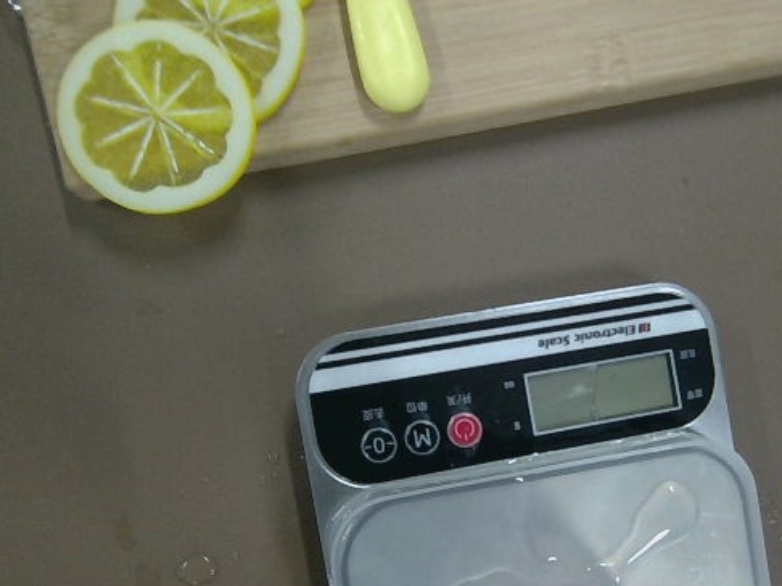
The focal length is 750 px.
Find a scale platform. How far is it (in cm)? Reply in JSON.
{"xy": [514, 458], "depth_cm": 25.4}
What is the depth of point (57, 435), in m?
0.251
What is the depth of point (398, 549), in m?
0.234
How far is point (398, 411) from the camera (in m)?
0.248
